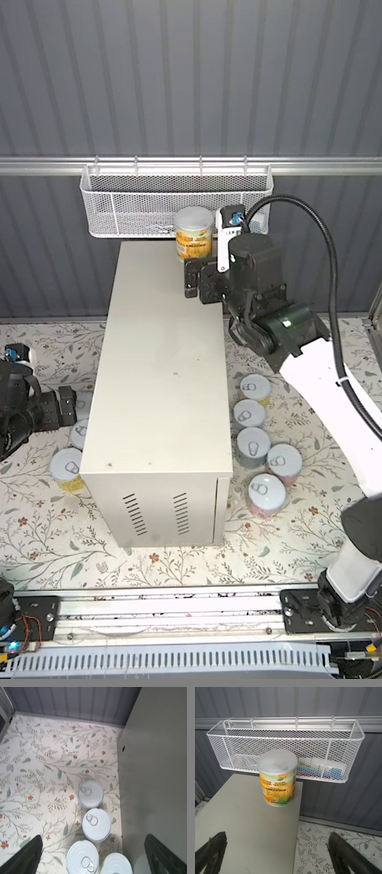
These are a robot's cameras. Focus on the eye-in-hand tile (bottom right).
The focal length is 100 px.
required vertical end effector shift to the orange-labelled can @ [277, 780], wrist frame (centimetres)	up: 0.6
the orange-labelled can @ [277, 780] z-depth (centimetres)	17.6
